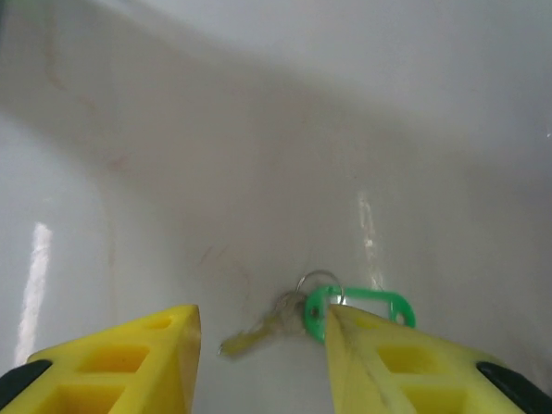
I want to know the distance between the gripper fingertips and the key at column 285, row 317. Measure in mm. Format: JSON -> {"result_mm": 50}
